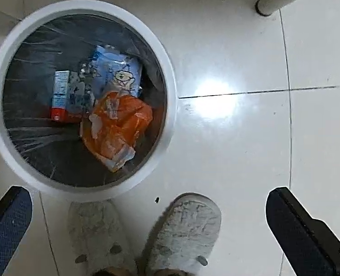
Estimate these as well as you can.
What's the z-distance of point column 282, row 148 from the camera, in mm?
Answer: ~614 mm
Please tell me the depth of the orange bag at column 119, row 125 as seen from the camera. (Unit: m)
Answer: ~0.375 m
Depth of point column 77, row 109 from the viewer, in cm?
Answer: ~46.9 cm
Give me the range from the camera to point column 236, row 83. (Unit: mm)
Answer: ~587 mm
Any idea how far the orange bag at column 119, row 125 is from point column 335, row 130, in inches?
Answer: ~21.1 in
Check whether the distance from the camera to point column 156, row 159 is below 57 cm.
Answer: Yep
